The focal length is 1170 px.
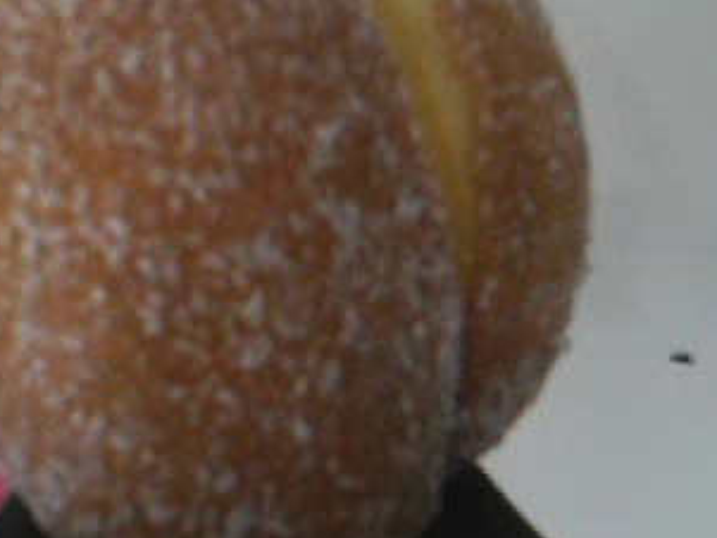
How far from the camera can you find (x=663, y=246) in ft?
0.589

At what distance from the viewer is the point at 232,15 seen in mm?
73

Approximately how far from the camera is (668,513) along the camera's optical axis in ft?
0.635

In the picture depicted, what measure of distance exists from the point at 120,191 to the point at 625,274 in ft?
0.403

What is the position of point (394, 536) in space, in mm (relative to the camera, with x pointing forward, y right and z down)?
(87, 2, 20)

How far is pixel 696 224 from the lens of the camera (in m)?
0.177

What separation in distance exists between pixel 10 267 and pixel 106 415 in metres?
0.012

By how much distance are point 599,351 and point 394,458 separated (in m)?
0.110

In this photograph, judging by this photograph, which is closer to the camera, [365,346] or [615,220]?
[365,346]

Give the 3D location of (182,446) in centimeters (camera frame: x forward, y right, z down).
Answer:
(7.6, -1.1, 1.1)

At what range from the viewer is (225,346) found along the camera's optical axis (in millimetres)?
74

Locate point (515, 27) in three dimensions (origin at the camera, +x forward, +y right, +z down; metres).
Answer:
(0.087, 0.012, -0.018)

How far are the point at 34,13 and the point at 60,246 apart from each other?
0.015 meters

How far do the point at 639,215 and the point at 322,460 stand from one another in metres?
0.111

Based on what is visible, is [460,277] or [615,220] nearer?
[460,277]

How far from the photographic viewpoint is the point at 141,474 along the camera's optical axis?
7.7cm

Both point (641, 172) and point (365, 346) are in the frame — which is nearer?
point (365, 346)

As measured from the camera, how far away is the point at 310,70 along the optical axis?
0.242 feet

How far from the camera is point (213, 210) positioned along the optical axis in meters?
0.072

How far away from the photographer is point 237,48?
0.237 ft

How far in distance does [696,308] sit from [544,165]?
0.100 metres
